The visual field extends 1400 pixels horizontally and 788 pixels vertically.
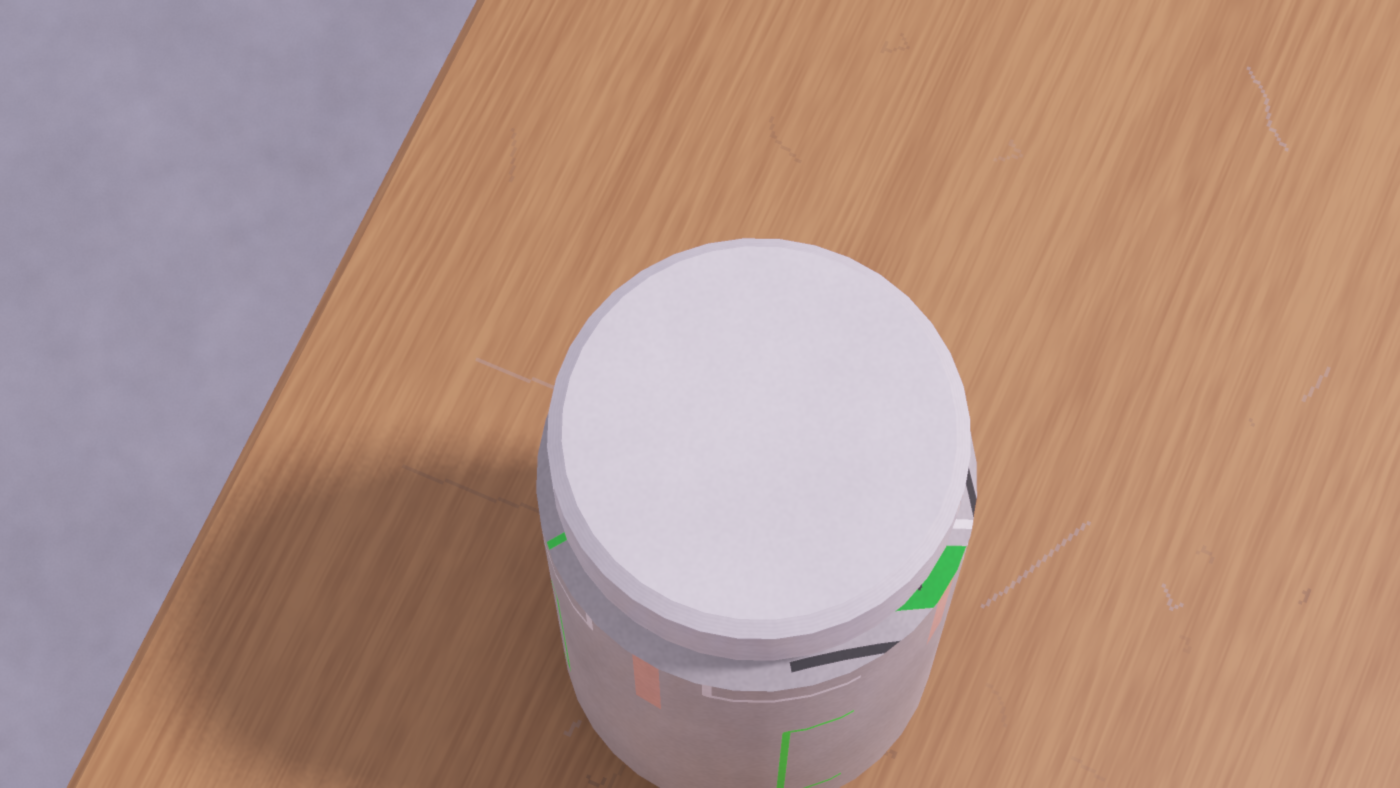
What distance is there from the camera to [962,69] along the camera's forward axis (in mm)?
508

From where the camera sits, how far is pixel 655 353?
0.379 metres

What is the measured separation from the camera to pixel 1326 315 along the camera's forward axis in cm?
49.2

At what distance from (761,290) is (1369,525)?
0.147 metres

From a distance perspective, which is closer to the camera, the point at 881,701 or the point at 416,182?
the point at 881,701

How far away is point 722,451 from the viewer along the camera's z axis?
1.228 feet

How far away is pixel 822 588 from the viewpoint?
1.207ft

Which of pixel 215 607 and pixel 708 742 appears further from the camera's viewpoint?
pixel 215 607

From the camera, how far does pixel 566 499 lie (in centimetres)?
37.3

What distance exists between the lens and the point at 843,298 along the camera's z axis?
38.1 cm

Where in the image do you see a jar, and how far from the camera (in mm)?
[754, 514], 371 mm

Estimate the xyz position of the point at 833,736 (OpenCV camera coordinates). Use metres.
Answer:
(0.019, 0.050, 0.419)

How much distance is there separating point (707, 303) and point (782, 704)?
0.056 meters

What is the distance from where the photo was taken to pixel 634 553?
0.370 metres

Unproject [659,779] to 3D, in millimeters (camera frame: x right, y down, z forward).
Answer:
(-6, 61, 453)

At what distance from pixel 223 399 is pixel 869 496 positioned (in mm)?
1005

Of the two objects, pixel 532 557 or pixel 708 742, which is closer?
pixel 708 742

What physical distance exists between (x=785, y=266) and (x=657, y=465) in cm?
3.3
